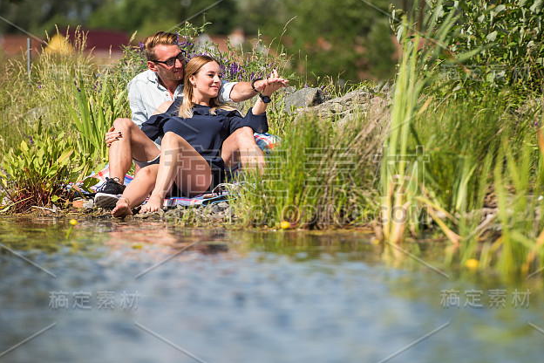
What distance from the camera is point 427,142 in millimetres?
10231

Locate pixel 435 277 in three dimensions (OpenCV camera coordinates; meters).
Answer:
(0.82, 0.48, 8.02)

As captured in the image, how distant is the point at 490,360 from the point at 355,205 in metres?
5.79

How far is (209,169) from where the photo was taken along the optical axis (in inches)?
509

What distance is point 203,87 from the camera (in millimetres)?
13190

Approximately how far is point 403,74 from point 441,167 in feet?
2.51

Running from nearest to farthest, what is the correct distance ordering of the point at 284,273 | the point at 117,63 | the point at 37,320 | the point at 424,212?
the point at 37,320 < the point at 284,273 < the point at 424,212 < the point at 117,63

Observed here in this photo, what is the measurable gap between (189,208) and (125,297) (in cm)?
479

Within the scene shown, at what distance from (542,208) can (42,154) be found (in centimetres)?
551

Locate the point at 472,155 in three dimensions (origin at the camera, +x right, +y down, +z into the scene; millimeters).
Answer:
(1292, -166, 10345)

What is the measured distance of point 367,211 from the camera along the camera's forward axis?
10.8 m

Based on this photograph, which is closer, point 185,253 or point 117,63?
point 185,253

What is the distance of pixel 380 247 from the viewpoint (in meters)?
9.76

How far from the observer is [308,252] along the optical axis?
31.0ft

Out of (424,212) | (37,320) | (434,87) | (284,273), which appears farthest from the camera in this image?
(434,87)

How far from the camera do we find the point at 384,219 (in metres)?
10.1

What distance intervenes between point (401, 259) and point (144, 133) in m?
4.56

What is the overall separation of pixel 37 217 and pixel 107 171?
977 millimetres

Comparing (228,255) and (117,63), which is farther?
(117,63)

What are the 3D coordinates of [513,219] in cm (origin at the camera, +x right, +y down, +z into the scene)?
(126, 20, 835)

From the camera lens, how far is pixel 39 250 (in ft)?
31.8

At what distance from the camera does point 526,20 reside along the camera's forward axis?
43.6 feet
